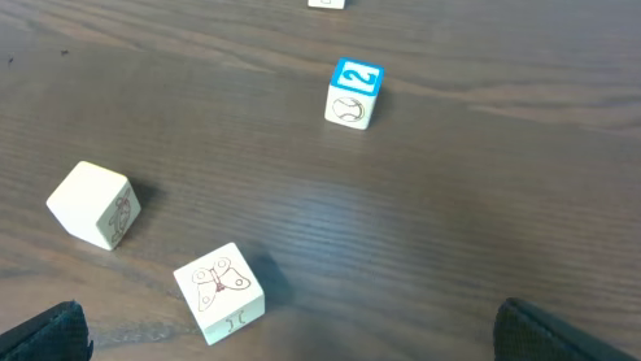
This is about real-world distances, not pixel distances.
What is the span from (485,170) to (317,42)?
0.158 m

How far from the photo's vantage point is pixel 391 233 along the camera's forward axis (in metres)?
0.236

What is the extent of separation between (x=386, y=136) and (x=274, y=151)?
7.3 cm

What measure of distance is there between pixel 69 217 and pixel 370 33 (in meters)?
0.258

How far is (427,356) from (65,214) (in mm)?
183

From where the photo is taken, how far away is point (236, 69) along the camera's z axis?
30.3 cm

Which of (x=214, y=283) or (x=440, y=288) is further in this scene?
(x=440, y=288)

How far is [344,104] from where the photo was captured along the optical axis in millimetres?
264

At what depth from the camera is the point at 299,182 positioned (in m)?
0.250

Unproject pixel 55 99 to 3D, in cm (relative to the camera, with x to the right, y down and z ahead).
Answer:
(-18.0, -5.5, 26.9)

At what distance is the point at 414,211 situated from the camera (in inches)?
9.70

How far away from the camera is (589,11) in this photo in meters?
0.388

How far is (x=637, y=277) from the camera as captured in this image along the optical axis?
0.236 metres

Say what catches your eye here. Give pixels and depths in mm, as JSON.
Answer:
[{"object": "plain yellow block", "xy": [95, 203], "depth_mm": 193}, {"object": "butterfly block", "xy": [218, 291], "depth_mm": 178}]

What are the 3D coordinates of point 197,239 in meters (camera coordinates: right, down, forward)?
(-0.066, 0.032, 0.221)

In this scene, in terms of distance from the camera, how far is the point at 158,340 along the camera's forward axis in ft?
0.622

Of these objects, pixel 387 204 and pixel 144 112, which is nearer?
pixel 387 204

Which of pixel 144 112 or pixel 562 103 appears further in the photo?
pixel 562 103
